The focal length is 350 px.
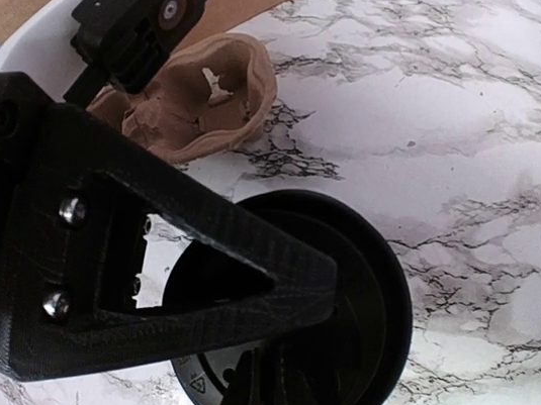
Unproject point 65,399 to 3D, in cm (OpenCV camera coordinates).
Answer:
(-18.5, 18.2, 24.5)

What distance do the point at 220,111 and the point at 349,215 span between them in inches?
7.90

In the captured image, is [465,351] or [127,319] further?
[465,351]

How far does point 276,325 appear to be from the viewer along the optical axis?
7.7 cm

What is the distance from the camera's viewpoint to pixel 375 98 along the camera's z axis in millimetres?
246

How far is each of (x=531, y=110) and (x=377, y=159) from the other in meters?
0.131

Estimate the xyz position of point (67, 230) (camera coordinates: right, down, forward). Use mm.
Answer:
(-44, 7, 67)

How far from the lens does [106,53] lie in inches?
3.68

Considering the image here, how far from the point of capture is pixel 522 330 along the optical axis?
0.557ft

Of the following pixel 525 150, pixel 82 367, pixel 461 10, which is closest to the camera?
pixel 82 367

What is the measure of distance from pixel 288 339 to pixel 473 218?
167 millimetres

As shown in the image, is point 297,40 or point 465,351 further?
point 297,40

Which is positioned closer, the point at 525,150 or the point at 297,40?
the point at 525,150

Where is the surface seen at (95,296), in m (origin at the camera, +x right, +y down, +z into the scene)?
(-0.042, 0.023, 0.075)

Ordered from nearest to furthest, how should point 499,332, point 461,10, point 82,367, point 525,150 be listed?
point 82,367
point 499,332
point 525,150
point 461,10

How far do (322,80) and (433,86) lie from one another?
0.289 ft

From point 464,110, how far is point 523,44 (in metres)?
0.097

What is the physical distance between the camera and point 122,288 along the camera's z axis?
0.095 metres

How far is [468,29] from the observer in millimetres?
239

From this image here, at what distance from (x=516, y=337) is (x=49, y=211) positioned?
0.242 meters

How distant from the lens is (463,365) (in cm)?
17.6

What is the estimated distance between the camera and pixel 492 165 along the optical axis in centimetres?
20.5

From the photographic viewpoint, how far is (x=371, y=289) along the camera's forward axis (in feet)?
0.311
